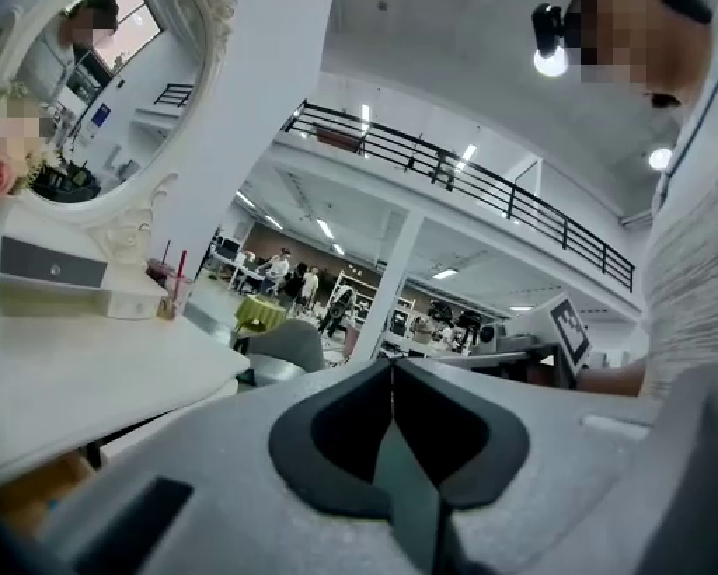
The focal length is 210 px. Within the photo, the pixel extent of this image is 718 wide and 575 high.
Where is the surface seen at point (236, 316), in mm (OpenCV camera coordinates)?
(-1801, 450, 2998)

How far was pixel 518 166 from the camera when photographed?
3.33 metres

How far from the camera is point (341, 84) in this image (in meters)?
3.27

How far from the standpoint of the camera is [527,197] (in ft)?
9.00

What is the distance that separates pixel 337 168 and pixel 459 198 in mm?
1800

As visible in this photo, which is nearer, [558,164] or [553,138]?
[553,138]

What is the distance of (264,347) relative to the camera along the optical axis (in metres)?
1.27

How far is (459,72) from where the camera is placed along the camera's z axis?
2250mm

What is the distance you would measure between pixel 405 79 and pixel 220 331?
5.11m

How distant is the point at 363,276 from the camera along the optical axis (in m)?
6.12

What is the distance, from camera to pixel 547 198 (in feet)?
9.80

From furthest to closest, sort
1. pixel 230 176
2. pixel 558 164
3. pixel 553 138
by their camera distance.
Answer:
pixel 558 164
pixel 553 138
pixel 230 176

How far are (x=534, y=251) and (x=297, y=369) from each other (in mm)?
3449

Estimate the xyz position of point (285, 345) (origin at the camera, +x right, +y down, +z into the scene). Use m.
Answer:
(-0.465, 0.370, 1.330)

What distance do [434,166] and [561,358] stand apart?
3532 millimetres

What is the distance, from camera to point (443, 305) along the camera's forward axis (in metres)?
2.73

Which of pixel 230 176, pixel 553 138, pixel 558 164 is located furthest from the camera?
pixel 558 164

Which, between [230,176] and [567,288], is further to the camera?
[567,288]

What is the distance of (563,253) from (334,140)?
4198mm

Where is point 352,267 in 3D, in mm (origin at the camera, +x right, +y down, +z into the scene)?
(-190, -589, 6173)

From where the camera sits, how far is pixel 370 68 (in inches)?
106.46

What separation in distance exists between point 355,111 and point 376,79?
3.008 feet
